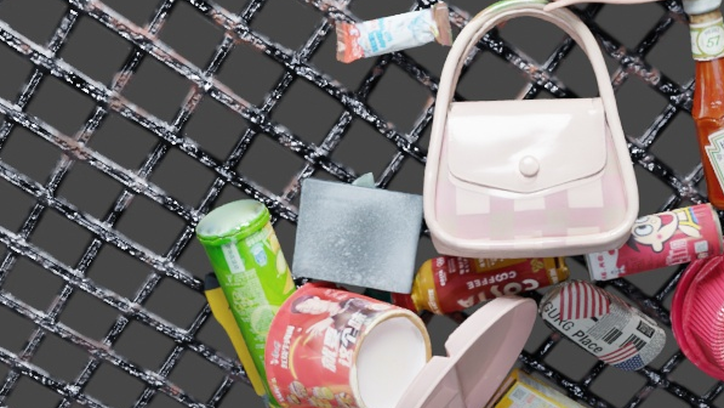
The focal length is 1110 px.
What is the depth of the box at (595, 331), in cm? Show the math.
Edge pixels: (551, 288), (654, 359)
True span: about 12.7 cm
Span in pixels = sqrt((654 - 551)^2 + (359 - 288)^2) = 125 px
Depth = focal length * true span / span in pixels = 1110 * 12.7 / 125 = 112.8 cm
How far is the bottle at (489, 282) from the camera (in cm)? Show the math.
Edge pixels: (413, 277), (568, 277)
True span: about 15.4 cm
Span in pixels = 568 - 413 = 155 px
Depth = focal length * true span / span in pixels = 1110 * 15.4 / 155 = 110.3 cm
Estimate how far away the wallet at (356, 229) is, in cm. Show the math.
Edge pixels: (296, 225), (418, 245)
True span: about 11.9 cm
Span in pixels = sqrt((418 - 296)^2 + (245 - 225)^2) = 124 px
Depth = focal length * true span / span in pixels = 1110 * 11.9 / 124 = 106.5 cm
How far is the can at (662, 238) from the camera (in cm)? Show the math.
Edge pixels: (584, 256), (720, 226)
True span: about 13.8 cm
Span in pixels = sqrt((720 - 584)^2 + (256 - 226)^2) = 139 px
Depth = focal length * true span / span in pixels = 1110 * 13.8 / 139 = 110.2 cm
